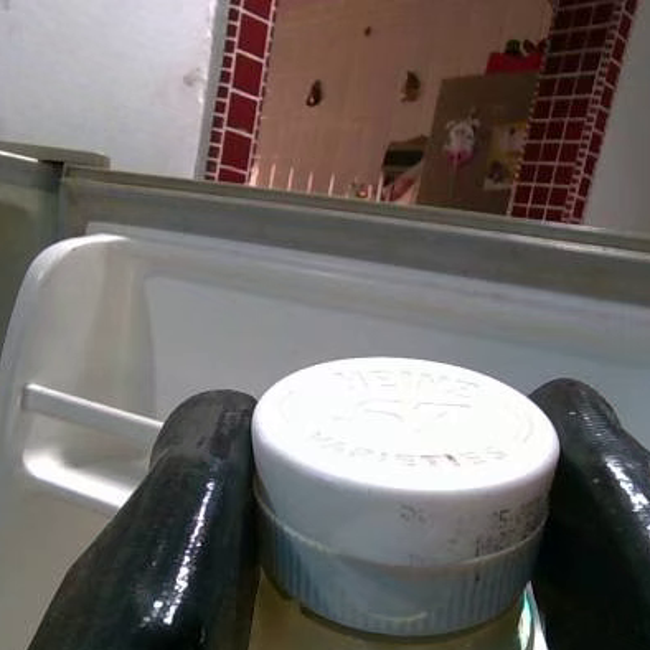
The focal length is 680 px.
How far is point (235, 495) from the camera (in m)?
0.074
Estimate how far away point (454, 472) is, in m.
0.070
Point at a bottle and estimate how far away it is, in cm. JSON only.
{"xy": [405, 471], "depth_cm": 7.0}
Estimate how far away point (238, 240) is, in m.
0.367
